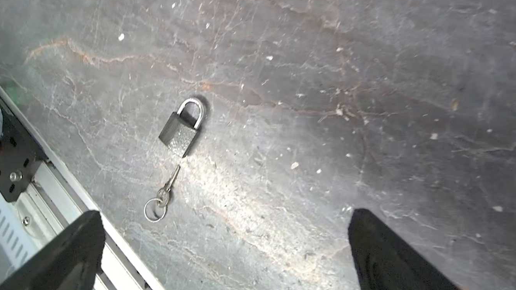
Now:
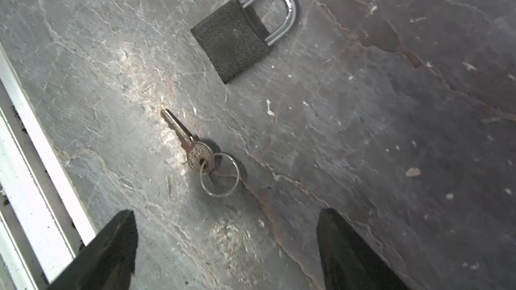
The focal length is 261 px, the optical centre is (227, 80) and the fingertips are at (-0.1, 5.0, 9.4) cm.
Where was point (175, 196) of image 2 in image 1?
[180, 231]
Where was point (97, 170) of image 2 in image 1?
[139, 231]
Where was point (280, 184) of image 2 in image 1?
[230, 201]
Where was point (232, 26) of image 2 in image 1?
[175, 127]
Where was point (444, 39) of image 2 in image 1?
[282, 86]
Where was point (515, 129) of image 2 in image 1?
[336, 118]
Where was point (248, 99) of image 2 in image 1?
[199, 160]
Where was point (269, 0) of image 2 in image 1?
[190, 105]
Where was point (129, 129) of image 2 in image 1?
[147, 201]
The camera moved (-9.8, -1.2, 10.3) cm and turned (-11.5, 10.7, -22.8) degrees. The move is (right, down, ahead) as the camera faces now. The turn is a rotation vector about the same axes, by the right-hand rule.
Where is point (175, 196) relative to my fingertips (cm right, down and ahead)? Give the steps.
In image 1: (180, 231)
Lens distortion: small
With the camera's turn undone = (180, 231) rotated by (11.5, -10.7, 22.8) degrees = (89, 138)
Parallax in x = 89 - 175 = -86 px
Pixels from centre = 89 - 227 = -138 px
Depth = (focal length · move right - pixels from centre · move ahead) / parallax = (261 · (-9.8) - (-138) · 10.3) / (-86) = (-2557.8 - (-1421.4)) / (-86) = -1136.4 / (-86) = 13.2 cm
Right of the camera ≈ -2.6 cm
Down from the camera ≈ 5.6 cm
From the fingertips = (right, down, depth) - fingertips = (-2.6, 5.6, 13.2) - (-0.1, 5.0, 9.4) = (-2.5, 0.6, 3.8) cm
Between the fingers? no
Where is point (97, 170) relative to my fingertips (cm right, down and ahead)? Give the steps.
In image 1: (139, 231)
Lens distortion: small
With the camera's turn undone = (139, 231) rotated by (11.5, -10.7, 22.8) degrees = (47, 125)
Parallax in x = 47 - 97 = -50 px
Pixels from centre = 47 - 227 = -180 px
Depth = (focal length · move right - pixels from centre · move ahead) / parallax = (261 · (-9.8) - (-180) · 10.3) / (-50) = (-2557.8 - (-1854)) / (-50) = -703.8 / (-50) = 14.1 cm
Right of the camera ≈ -7.1 cm
Down from the camera ≈ 4.6 cm
From the fingertips = (right, down, depth) - fingertips = (-7.1, 4.6, 14.1) - (-0.1, 5.0, 9.4) = (-7.0, -0.4, 4.7) cm
Between the fingers? no
